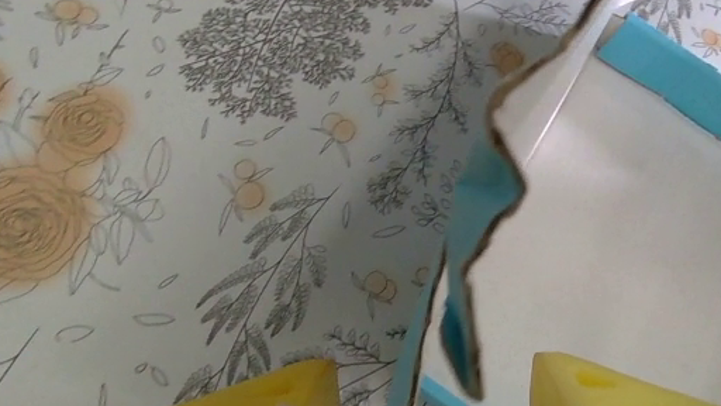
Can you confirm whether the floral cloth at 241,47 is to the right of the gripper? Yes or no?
No
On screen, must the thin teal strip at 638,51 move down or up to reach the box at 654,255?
Down
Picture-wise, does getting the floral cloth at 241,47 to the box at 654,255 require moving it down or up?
Down
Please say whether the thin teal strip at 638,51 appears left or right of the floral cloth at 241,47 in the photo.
Right
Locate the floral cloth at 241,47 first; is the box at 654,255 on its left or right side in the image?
Right
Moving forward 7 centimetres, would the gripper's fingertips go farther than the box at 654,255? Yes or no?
No
